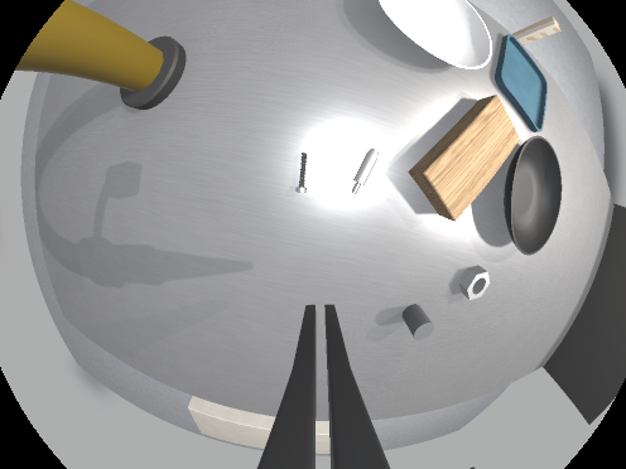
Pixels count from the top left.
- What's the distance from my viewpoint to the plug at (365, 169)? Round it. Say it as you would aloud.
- eighteen centimetres
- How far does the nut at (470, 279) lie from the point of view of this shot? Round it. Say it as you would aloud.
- twenty-one centimetres
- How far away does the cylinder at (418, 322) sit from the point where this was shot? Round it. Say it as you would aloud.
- twenty-one centimetres
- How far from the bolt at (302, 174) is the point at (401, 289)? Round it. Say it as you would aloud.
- seventeen centimetres
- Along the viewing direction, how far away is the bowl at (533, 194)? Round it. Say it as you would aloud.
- nineteen centimetres
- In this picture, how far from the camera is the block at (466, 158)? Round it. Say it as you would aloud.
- fifteen centimetres
